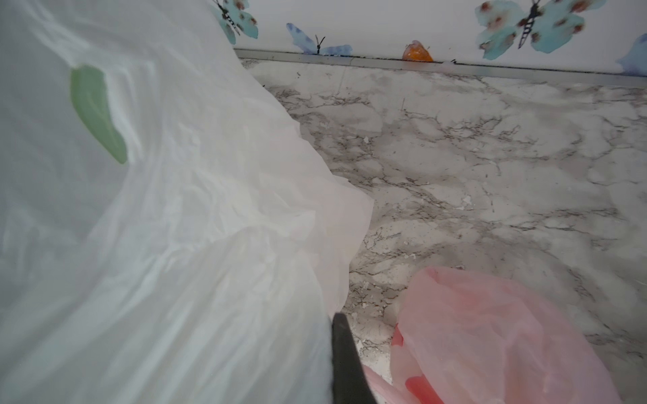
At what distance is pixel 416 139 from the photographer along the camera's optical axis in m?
0.375

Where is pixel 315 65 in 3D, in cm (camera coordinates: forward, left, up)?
(46.7, 2.0, 26.1)

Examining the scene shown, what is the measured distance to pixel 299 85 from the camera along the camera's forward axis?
45.8 centimetres

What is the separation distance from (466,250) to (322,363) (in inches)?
12.46

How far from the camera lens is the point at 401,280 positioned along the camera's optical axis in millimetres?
320

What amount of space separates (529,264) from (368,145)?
10.69 inches

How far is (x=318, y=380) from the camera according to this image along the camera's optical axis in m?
0.062

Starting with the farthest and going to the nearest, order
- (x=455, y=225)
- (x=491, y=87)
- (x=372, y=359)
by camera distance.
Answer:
(x=491, y=87), (x=455, y=225), (x=372, y=359)

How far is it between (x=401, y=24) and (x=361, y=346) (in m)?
0.483

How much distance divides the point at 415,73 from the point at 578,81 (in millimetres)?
242

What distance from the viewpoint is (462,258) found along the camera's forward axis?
31.3cm

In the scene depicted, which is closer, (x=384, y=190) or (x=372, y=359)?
(x=372, y=359)

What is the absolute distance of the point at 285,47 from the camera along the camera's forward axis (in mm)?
509

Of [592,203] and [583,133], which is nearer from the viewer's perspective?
[592,203]

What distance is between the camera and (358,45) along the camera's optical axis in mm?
452

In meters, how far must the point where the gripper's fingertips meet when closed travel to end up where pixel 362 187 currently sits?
0.291

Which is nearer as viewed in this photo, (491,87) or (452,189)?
(452,189)

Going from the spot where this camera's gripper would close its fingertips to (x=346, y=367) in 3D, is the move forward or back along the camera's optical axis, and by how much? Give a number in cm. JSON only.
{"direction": "back", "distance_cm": 2.9}

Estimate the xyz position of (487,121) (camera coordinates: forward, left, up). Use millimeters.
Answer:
(361, -259, 119)

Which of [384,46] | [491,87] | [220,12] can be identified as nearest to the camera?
[491,87]

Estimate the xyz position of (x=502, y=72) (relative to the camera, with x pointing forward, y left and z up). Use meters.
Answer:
(0.382, -0.299, 0.202)

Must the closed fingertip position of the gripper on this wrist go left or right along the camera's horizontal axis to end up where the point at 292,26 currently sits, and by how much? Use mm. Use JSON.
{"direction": "left", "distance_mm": 67}

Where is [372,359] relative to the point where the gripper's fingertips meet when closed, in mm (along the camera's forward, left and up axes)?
(204, -63, -146)

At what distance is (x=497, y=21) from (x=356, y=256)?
396mm

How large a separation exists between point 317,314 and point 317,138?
343 mm

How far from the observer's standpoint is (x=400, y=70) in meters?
0.422

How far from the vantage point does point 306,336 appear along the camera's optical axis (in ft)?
0.351
